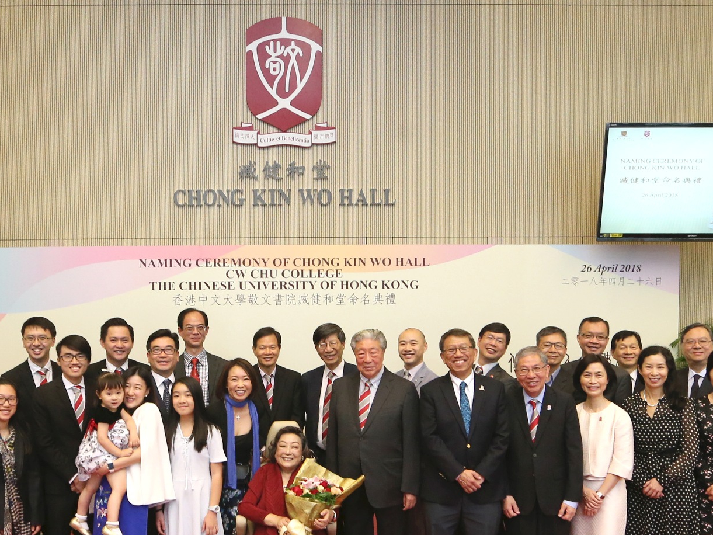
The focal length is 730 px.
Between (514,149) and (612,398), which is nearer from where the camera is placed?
(612,398)

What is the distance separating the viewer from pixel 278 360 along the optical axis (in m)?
6.13

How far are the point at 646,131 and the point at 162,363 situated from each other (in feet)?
14.3

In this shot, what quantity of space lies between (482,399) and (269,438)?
3.99 feet

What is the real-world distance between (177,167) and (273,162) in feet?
2.75

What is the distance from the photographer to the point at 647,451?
4.24 metres

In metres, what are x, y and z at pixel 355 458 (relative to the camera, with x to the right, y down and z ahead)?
(-0.02, 1.10, 4.10)

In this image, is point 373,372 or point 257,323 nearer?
point 373,372

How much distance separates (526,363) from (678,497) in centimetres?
118

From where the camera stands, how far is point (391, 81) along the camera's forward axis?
6604 millimetres

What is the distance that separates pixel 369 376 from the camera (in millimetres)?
4188

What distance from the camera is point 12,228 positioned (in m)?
6.12

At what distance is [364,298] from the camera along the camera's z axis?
6.28 metres

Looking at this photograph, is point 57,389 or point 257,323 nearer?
point 57,389

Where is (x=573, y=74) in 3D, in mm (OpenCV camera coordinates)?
(1848, -1634, 6819)

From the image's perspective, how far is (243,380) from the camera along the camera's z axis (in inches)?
158

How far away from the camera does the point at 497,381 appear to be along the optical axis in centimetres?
414

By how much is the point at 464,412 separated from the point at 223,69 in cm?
384

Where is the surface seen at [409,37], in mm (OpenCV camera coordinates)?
(420, -1954, 6657)

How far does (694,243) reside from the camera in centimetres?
676

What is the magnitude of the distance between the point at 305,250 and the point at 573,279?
2.30 m
